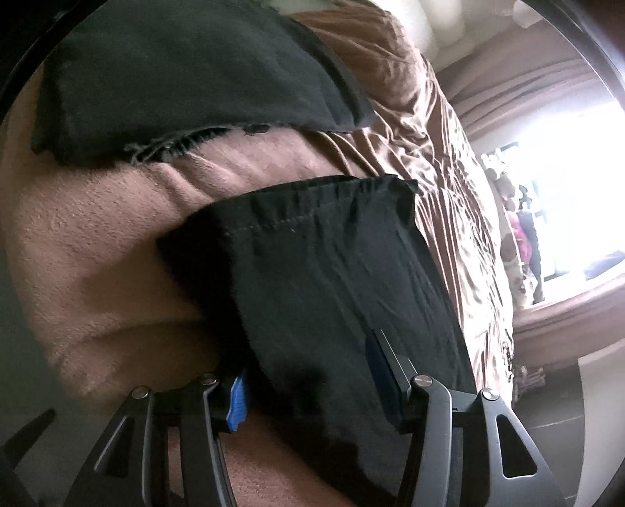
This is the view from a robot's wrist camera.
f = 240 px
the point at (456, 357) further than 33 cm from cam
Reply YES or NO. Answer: NO.
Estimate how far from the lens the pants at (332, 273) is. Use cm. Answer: 13.7 cm, roughly.
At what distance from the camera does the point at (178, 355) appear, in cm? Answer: Looks like 8.1 cm.
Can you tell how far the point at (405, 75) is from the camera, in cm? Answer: Its depth is about 31.2 cm.
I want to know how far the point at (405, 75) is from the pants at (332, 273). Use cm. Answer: About 43.1 cm.
